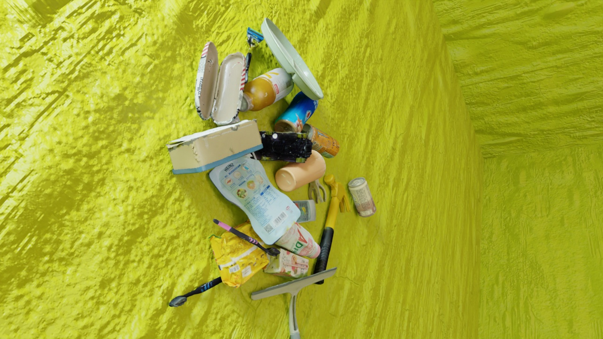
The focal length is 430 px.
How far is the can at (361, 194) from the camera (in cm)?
133.5
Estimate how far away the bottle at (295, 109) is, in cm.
109.0
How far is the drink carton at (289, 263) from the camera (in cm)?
97.5
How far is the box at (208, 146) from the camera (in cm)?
78.2
